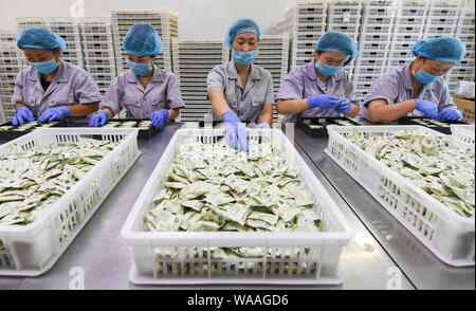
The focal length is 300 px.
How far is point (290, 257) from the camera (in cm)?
61.3
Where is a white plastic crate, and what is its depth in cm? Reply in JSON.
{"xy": [204, 240], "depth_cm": 58.9}
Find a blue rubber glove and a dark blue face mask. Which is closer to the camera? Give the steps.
Blue rubber glove: pixel (235, 131), depth ≈ 113.9 cm
Dark blue face mask: pixel (44, 66), depth ≈ 156.9 cm
Comparison: 113.9 < 156.9
Closer to the camera: blue rubber glove
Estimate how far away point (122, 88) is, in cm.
175.5
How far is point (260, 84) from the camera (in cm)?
170.1
